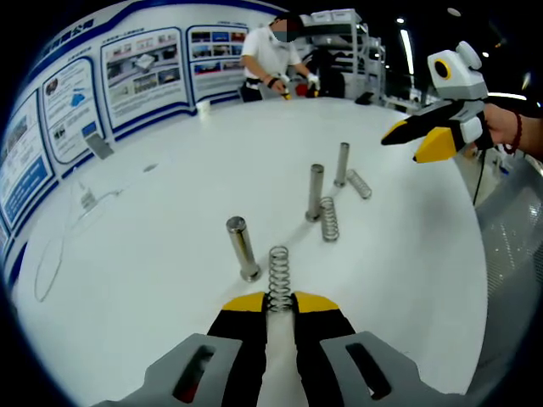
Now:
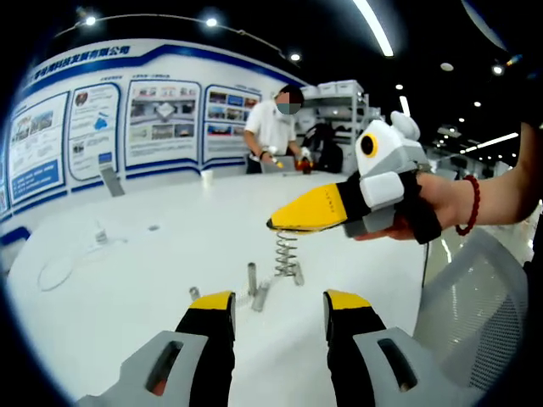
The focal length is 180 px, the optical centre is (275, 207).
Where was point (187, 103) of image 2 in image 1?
[167, 49]
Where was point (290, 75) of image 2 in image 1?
[277, 7]
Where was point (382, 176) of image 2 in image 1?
moved
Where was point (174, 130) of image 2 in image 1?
[158, 78]
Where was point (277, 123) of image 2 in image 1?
[275, 50]
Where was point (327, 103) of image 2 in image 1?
[323, 32]
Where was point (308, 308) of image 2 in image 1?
[388, 229]
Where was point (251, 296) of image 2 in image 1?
[311, 222]
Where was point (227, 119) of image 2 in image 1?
[214, 56]
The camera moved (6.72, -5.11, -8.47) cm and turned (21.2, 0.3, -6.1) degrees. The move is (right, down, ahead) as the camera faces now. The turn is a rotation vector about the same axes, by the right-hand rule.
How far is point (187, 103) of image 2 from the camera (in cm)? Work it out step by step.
Same point in image 1: (167, 49)
Lens distortion: too large to triangulate
Estimated depth ≈ 175.6 cm
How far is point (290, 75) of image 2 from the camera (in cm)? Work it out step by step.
Same point in image 1: (277, 7)
Lens distortion: too large to triangulate
Estimated depth ≈ 279.7 cm
